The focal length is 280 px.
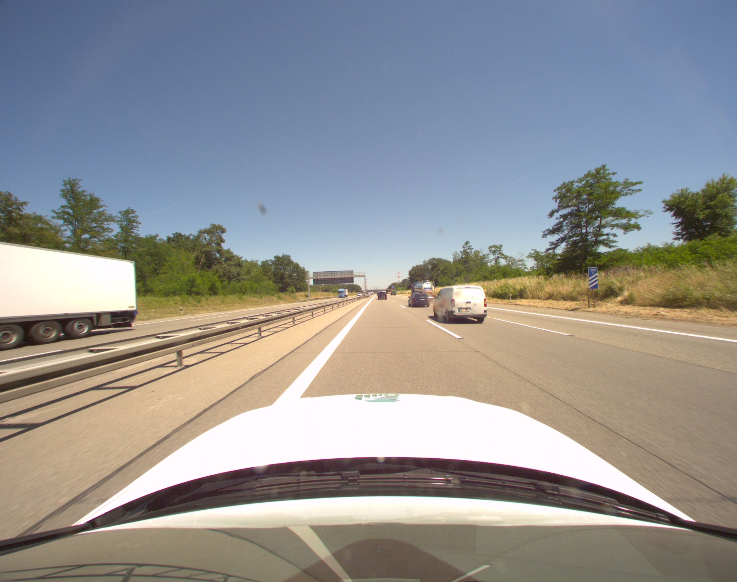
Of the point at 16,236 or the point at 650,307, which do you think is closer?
the point at 650,307

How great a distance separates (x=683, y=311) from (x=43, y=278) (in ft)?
97.2

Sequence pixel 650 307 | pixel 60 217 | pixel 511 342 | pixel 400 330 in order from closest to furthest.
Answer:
1. pixel 511 342
2. pixel 400 330
3. pixel 650 307
4. pixel 60 217

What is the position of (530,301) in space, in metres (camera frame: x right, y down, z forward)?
(15.66, 1.20, 27.51)

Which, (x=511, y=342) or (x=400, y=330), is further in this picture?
(x=400, y=330)

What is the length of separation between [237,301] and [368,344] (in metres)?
47.8

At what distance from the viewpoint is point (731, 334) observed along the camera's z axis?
8950 mm

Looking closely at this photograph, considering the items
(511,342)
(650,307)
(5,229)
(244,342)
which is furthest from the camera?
(5,229)

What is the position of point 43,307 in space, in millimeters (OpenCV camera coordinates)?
(-13988, 777, 11672)

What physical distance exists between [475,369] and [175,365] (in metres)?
6.38

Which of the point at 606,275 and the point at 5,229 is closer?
the point at 606,275

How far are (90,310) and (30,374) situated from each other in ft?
48.0

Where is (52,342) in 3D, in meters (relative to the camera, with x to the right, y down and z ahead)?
(-13.88, 2.26, 11.92)

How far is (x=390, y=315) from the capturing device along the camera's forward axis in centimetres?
1808

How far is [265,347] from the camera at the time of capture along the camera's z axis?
26.2ft

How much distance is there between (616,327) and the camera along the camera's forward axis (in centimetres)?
1098

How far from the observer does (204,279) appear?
46743mm

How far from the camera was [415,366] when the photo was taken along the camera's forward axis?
5.62 meters

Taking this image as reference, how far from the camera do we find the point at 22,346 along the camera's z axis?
1185 centimetres

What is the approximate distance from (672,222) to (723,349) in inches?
2604

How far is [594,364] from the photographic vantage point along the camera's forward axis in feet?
18.5

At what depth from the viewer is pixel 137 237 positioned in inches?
1682

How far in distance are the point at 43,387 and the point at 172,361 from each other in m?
3.47
